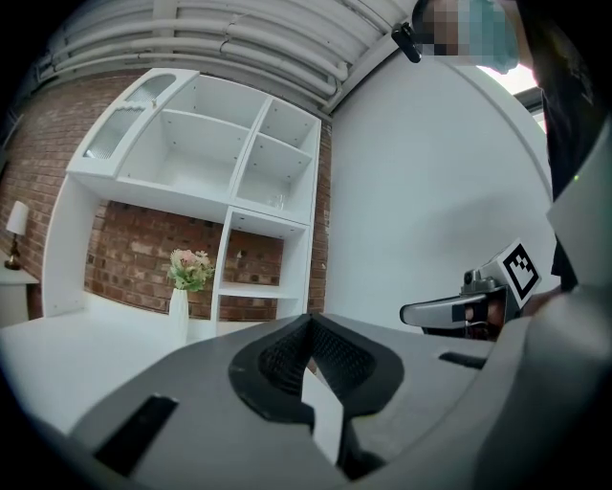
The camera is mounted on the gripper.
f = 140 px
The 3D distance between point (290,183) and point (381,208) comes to 51.0 cm.
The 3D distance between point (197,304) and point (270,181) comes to 71.7 cm.
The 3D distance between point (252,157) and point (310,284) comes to 75.8 cm.
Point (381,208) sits 65.0 cm from the camera.
